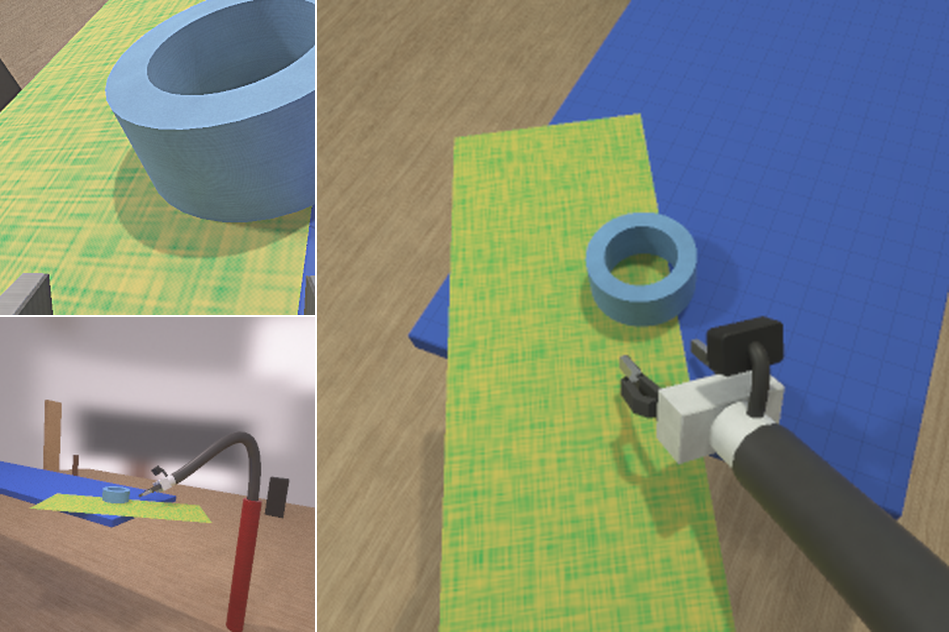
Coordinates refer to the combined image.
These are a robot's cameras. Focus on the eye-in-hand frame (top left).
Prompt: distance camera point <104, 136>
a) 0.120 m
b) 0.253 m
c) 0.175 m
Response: b)

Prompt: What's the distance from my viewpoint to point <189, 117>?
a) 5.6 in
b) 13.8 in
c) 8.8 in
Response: a)

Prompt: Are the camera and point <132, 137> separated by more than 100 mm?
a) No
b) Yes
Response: b)

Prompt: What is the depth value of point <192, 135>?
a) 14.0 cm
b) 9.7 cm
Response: a)

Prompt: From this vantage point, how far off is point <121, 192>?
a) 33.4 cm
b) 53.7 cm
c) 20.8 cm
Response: c)

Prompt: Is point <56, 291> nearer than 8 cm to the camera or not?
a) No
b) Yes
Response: a)

